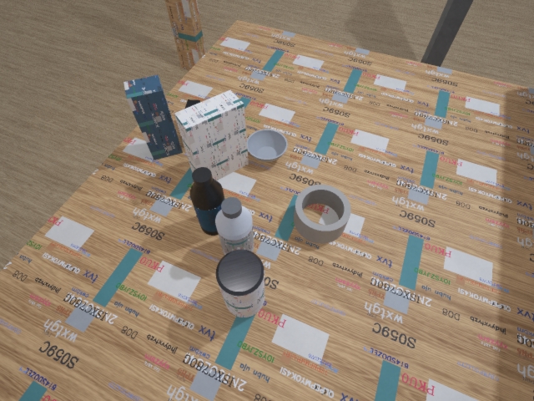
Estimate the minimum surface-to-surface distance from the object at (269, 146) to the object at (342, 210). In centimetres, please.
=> 10.2 centimeters
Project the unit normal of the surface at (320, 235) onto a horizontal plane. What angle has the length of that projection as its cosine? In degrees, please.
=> 1°
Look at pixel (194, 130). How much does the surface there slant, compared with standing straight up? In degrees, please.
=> 1°
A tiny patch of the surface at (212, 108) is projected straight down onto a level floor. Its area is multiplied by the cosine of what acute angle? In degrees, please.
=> 0°
